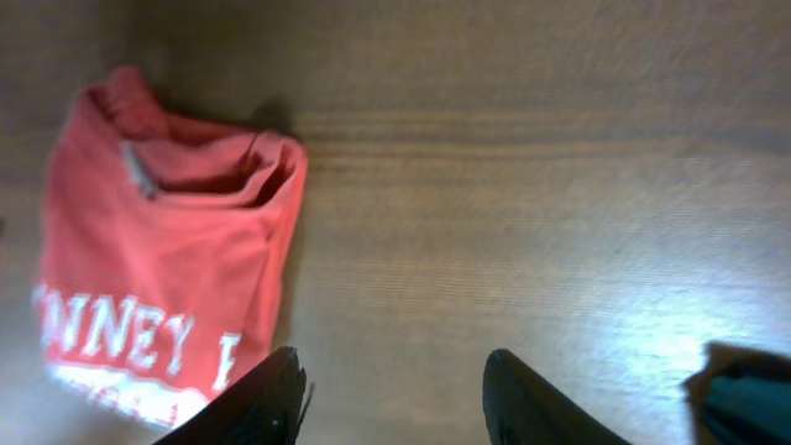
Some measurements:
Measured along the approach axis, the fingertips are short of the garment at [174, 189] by 0.156 m.
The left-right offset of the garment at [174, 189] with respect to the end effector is 0.133 m to the left.
